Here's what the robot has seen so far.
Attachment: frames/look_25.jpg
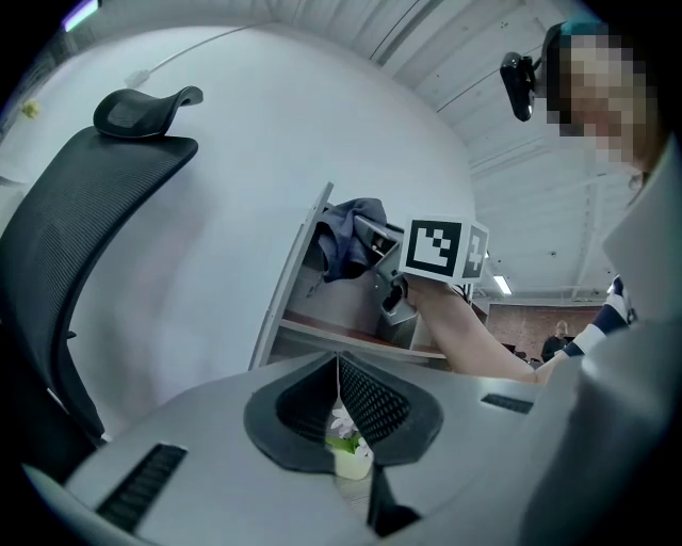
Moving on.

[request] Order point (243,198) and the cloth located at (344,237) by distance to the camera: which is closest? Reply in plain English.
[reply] It looks like the cloth located at (344,237) is nearer.
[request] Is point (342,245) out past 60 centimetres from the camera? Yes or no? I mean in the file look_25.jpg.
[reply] No.
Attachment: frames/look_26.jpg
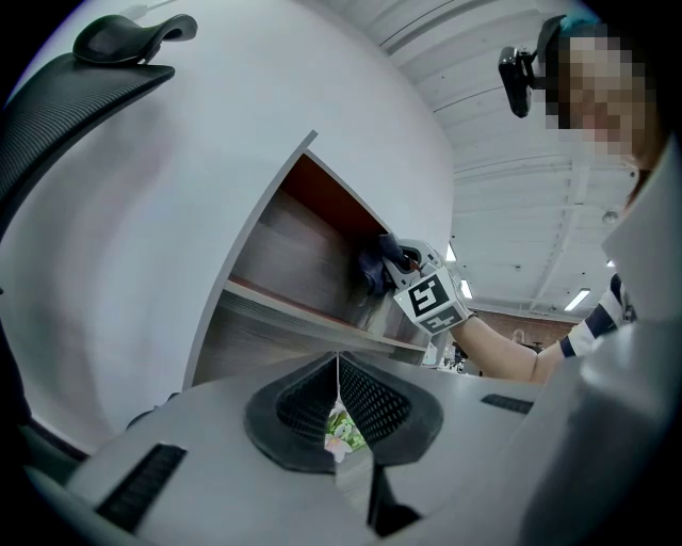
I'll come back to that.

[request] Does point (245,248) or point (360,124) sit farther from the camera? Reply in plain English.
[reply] Looks like point (360,124).
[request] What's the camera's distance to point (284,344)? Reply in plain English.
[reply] 33.1 centimetres.
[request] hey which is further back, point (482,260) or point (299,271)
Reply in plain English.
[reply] My answer is point (482,260).
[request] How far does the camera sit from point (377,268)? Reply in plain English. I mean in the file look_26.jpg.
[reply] 33.4 centimetres, roughly.
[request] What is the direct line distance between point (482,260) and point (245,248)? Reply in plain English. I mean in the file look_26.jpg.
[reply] Around 366.8 centimetres, point to point.
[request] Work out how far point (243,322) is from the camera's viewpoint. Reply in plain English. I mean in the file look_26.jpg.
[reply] Around 28.0 centimetres.
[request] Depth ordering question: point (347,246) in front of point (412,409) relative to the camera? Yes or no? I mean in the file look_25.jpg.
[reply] No.
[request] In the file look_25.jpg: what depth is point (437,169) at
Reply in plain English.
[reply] Approximately 69.9 centimetres.
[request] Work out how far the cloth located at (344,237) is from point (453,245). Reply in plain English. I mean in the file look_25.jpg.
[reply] 17.1 centimetres or so.
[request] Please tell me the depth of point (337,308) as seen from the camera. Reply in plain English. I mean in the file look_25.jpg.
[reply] The depth is 41.7 centimetres.
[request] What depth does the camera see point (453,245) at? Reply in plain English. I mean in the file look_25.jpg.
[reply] Somewhere near 12.9 centimetres.
